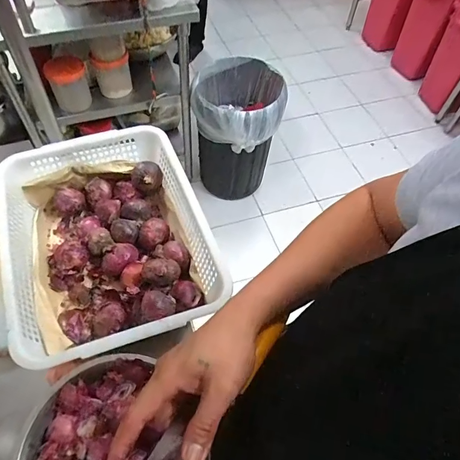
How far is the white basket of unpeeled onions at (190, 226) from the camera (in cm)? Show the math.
Endpoints: (7, 343), (231, 277)
Physical size ≈ 39.4 cm
Size in pixels = √((231 - 7)² + (343 - 277)²) = 234 px
Focal length ≈ 370 px
Depth = focal length · physical size / size in pixels = 370 · 39.4 / 234 = 62.3 cm
